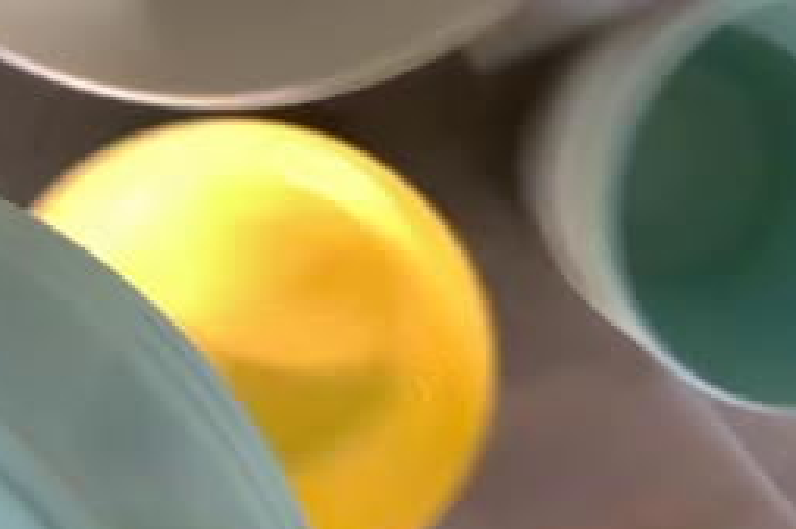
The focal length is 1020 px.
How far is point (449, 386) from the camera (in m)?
0.266
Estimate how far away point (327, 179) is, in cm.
25.7
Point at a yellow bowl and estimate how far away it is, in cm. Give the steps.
Location: (283, 245)
Edge pixels: (168, 126), (455, 489)
Size in the image = √((455 − 168)² + (489 − 126)²) = 463 px
Actual size ≈ 11.7 cm
Distance from the camera = focal length × actual size / size in the image = 1020 × 11.7 / 463 = 25.8 cm
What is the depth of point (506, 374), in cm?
31.0
